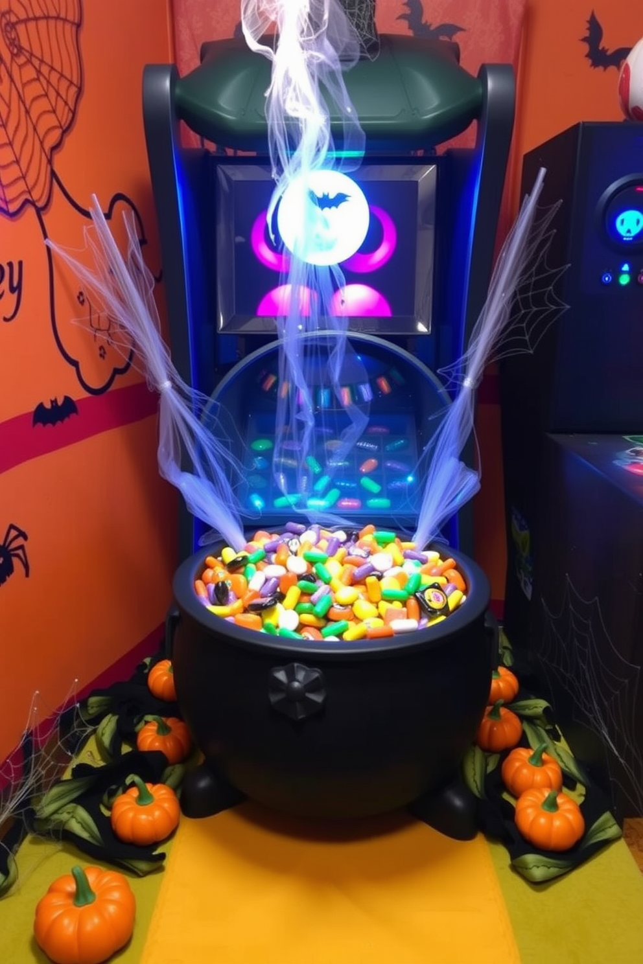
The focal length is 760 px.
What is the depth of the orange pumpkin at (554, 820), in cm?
117.1
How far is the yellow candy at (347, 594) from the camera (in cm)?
124.6
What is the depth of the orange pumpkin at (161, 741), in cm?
137.6
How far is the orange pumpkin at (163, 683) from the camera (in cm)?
149.1
